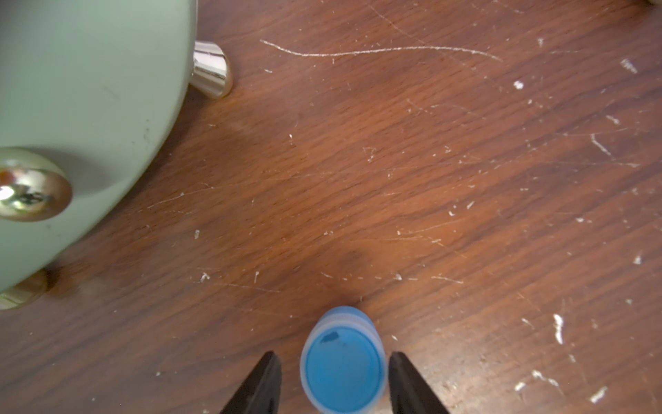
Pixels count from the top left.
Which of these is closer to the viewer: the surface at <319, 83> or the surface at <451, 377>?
the surface at <451, 377>
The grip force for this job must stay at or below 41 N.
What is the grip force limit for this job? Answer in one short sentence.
The grip force limit is 41 N.
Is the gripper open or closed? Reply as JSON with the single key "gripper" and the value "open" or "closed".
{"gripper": "open"}
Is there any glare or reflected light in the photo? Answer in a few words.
Yes, some reflected light
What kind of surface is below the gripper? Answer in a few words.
A scratched brown wooden surface
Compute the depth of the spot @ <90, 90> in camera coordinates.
8.2 cm
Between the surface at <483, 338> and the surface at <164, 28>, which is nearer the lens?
the surface at <164, 28>
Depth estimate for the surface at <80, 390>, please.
12.5 cm
